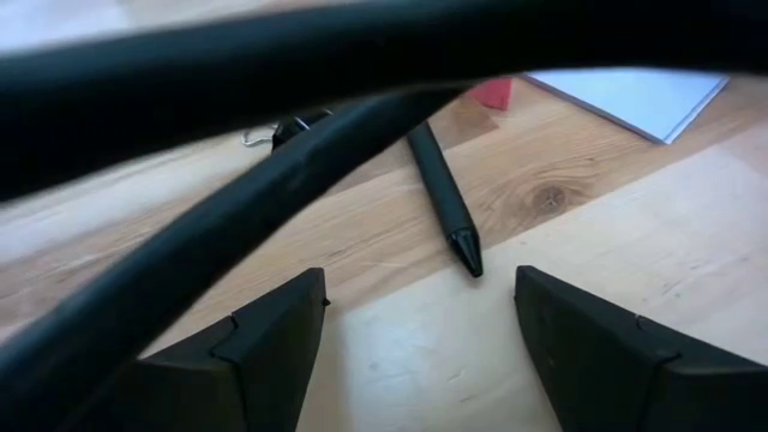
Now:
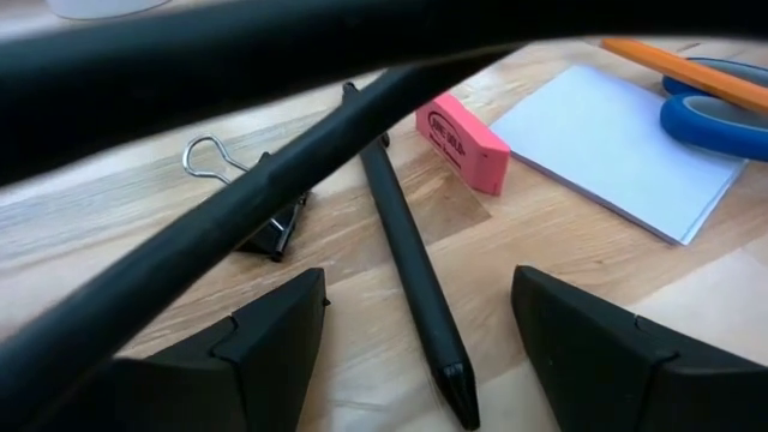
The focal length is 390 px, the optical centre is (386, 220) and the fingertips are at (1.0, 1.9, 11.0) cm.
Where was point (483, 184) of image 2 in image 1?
[491, 101]
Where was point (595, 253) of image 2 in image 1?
[588, 153]
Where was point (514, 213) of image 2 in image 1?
[518, 123]
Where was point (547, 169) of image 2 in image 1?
[550, 86]
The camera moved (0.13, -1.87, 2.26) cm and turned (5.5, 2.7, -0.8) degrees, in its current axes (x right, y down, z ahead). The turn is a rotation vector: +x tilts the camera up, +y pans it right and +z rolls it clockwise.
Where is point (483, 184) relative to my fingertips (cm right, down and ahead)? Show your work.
In image 1: (491, 101)
Lens distortion: small
Without the rotation = (491, 101) rotated by (-5.5, -2.7, 0.8) degrees = (471, 143)
Parallax in y = 143 - 184 = -41 px
Pixels from centre = 143 - 220 = -77 px
Depth = (focal length * move down - pixels from centre * move ahead) / parallax = (390 * (-1.87) - (-77) * 2.26) / (-41) = (-729.3 - (-174.02)) / (-41) = -555.28 / (-41) = 13.5 cm
Right of the camera = (x - centre x) * depth / focal length = (483 - 386) * 13.5 / 390 = 3.4 cm
Down from the camera = (y - centre y) * depth / focal length = (184 - 220) * 13.5 / 390 = -1.2 cm
From the fingertips = (right, down, depth) - fingertips = (3.4, -1.2, 13.5) - (1.0, 1.9, 11.0) = (2.4, -3.1, 2.5) cm
Between the fingers? no
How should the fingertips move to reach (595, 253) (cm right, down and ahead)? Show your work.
In image 1: (588, 153)
Lens distortion: small
Without the rotation = (588, 153) rotated by (-5.5, -2.7, 0.8) degrees = (564, 195)
Parallax in y = 195 - 253 = -58 px
Pixels from centre = 195 - 220 = -25 px
Depth = (focal length * move down - pixels from centre * move ahead) / parallax = (390 * (-1.87) - (-25) * 2.26) / (-58) = (-729.3 - (-56.5)) / (-58) = -672.8 / (-58) = 11.6 cm
Right of the camera = (x - centre x) * depth / focal length = (595 - 386) * 11.6 / 390 = 6.2 cm
Down from the camera = (y - centre y) * depth / focal length = (253 - 220) * 11.6 / 390 = 1.0 cm
From the fingertips = (right, down, depth) - fingertips = (6.2, 1.0, 11.6) - (1.0, 1.9, 11.0) = (5.2, -0.9, 0.6) cm
Between the fingers? no
